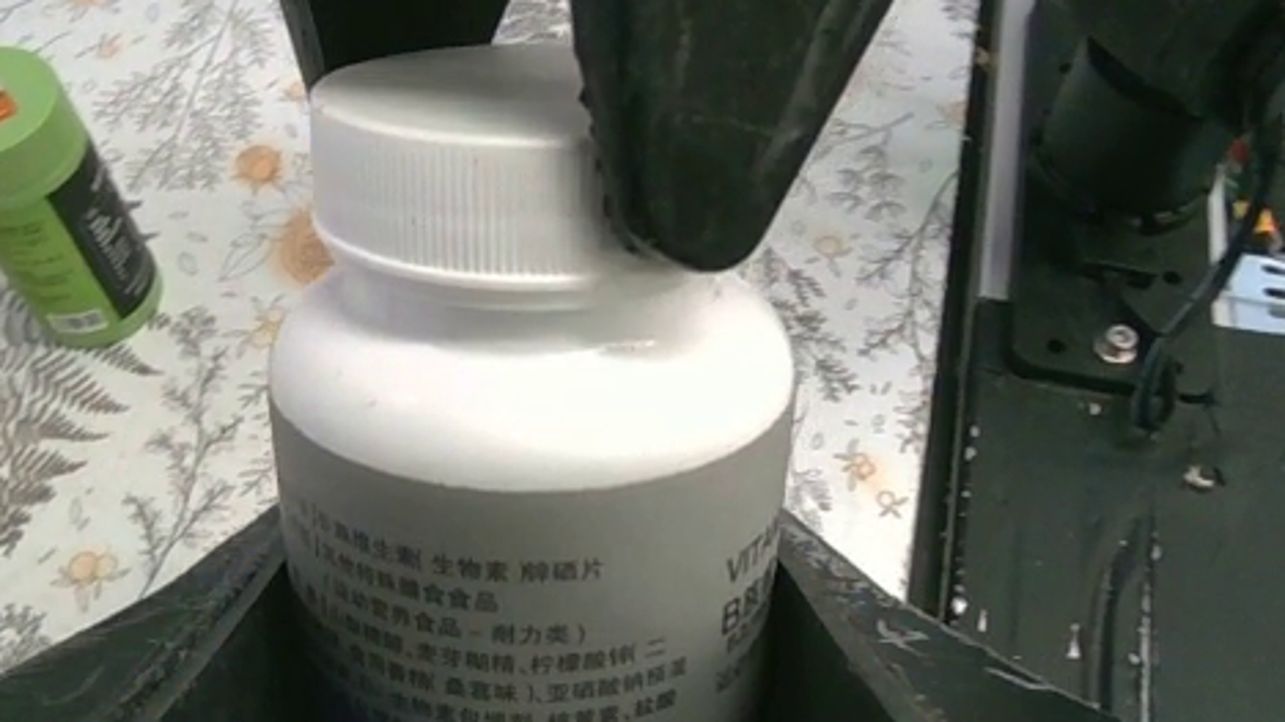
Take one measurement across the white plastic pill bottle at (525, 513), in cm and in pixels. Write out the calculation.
Real span ≈ 4.5 cm
Edge pixels: (281, 513), (781, 513)
Apparent span = 781 − 281 = 500 px
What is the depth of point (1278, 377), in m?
0.41
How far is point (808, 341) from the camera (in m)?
0.44
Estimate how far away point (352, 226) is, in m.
0.10
